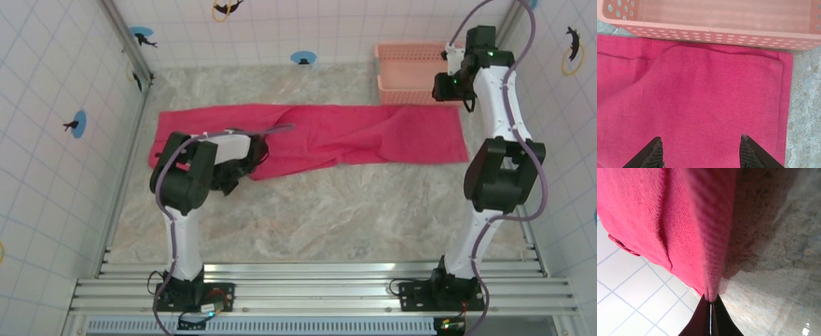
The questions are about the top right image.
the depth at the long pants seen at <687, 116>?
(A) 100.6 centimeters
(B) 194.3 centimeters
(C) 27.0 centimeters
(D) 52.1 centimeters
(C)
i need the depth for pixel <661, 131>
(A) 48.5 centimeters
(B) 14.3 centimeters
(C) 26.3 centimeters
(C)
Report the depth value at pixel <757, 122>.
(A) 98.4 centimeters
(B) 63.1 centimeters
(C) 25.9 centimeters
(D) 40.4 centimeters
(C)
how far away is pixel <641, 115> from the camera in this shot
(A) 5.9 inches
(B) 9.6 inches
(B)
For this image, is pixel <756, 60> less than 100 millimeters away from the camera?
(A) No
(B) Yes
(A)
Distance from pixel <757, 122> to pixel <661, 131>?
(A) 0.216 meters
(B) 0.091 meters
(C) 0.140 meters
(C)
